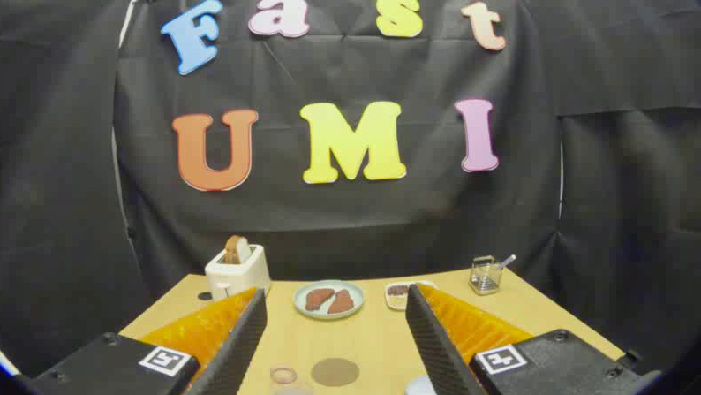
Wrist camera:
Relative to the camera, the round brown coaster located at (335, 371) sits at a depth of 19 in.
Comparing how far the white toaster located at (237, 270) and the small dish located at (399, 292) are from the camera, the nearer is the white toaster.
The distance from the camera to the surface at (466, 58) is 37 in.
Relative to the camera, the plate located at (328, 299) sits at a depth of 31 in.
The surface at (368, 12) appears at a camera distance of 35 in.
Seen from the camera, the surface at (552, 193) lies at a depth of 40 in.
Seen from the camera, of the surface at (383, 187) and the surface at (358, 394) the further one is the surface at (383, 187).
